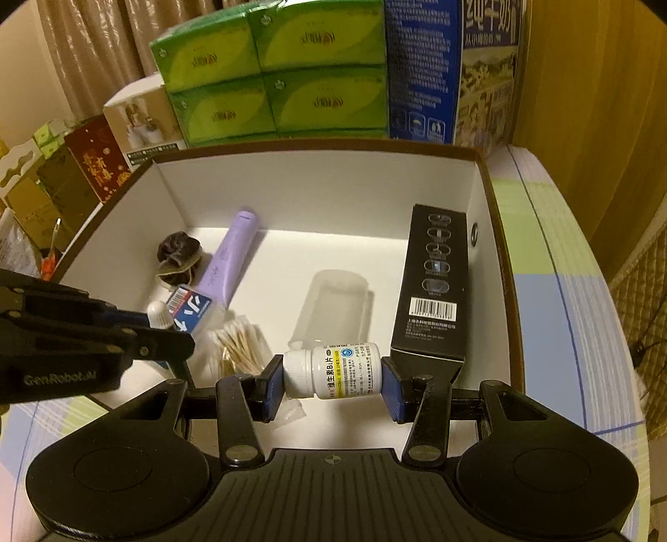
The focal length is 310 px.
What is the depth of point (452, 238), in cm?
20.8
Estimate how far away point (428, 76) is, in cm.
25.9
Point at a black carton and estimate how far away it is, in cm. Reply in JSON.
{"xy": [432, 284], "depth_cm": 18.7}
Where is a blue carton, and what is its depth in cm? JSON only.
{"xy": [421, 67], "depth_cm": 25.5}
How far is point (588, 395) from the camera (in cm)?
19.5
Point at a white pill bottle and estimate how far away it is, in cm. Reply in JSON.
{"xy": [334, 370], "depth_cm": 12.7}
